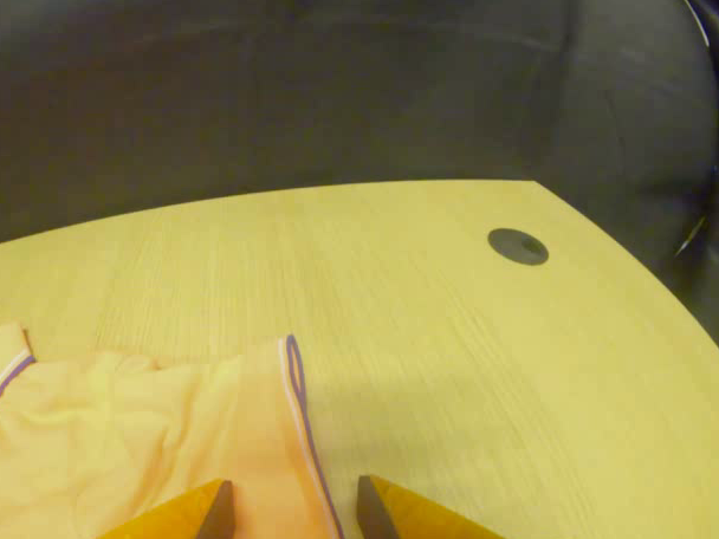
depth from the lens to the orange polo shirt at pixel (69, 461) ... 11.8 centimeters
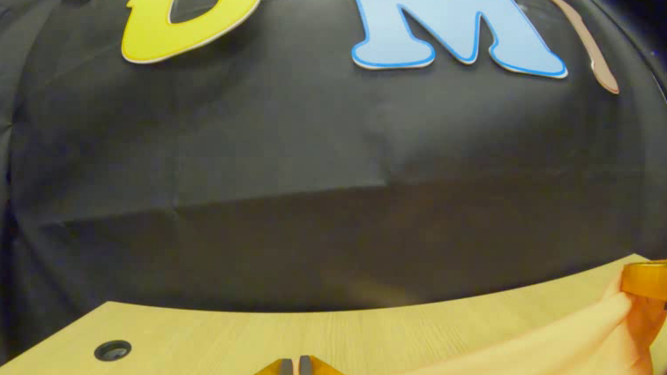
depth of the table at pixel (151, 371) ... 20.2 centimeters
